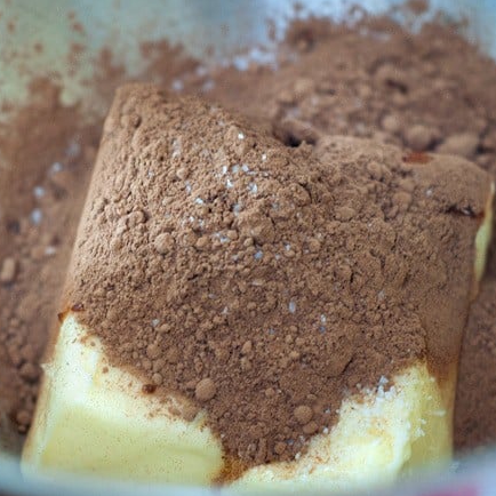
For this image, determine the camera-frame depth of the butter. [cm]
22.4

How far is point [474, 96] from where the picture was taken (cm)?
27.3

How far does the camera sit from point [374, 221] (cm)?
22.7

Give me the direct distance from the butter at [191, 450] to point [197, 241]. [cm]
3.8

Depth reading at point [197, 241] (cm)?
22.2

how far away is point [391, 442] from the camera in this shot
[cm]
21.9

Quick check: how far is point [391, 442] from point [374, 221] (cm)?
4.0

